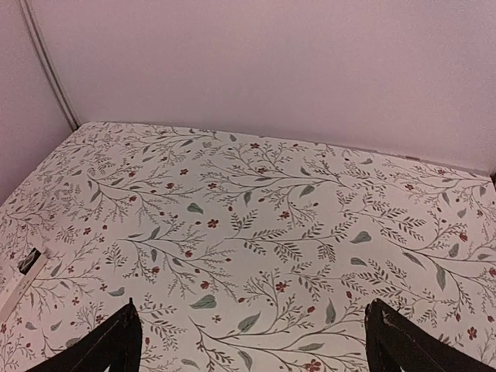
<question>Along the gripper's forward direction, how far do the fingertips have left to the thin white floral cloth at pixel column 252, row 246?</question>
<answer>224 mm.</answer>
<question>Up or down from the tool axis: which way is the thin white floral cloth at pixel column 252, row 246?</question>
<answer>Down.</answer>
